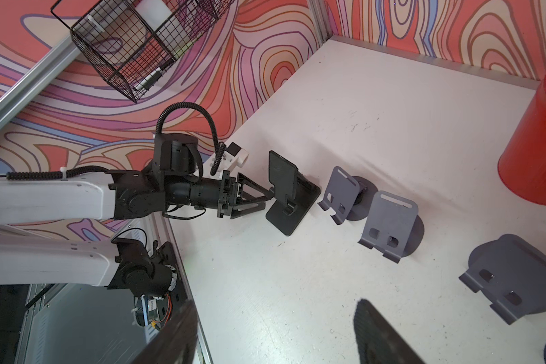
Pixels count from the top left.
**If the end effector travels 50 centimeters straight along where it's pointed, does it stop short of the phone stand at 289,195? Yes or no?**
no

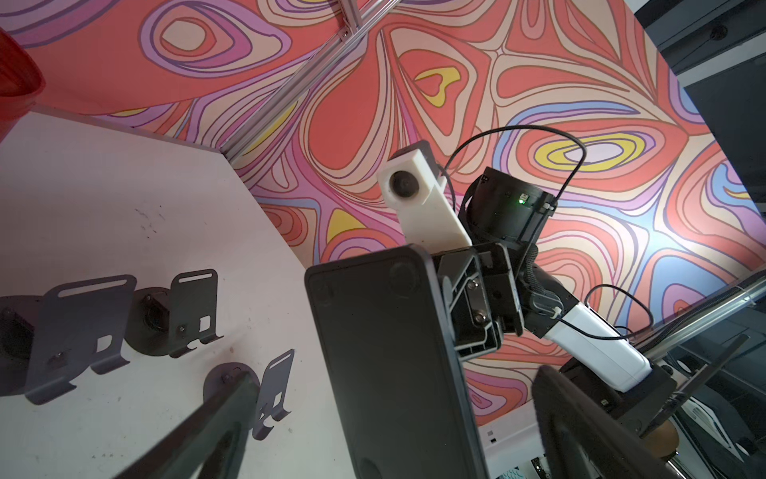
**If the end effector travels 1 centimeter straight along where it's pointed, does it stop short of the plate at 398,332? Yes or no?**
yes

